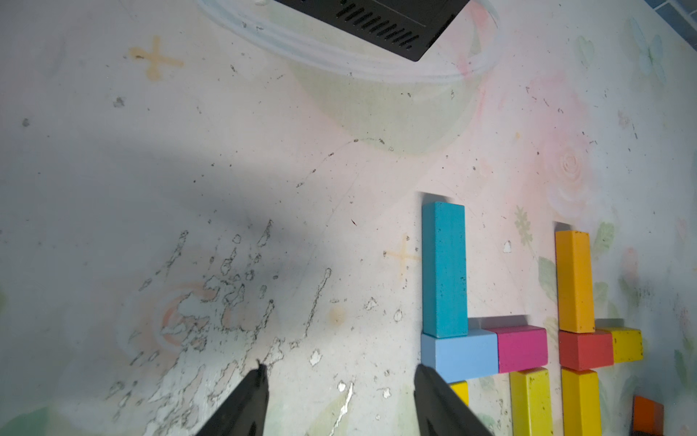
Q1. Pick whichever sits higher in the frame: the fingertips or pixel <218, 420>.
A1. the fingertips

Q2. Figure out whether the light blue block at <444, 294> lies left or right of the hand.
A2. right

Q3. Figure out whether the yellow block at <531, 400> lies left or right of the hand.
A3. right

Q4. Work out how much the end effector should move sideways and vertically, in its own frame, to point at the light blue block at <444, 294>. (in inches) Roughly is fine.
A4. right 3 inches / down 1 inch

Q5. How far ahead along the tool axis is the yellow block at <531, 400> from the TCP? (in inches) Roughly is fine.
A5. 2 inches

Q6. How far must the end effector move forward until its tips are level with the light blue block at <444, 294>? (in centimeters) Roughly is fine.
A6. 7 centimeters

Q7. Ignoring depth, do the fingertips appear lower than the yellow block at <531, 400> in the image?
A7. no

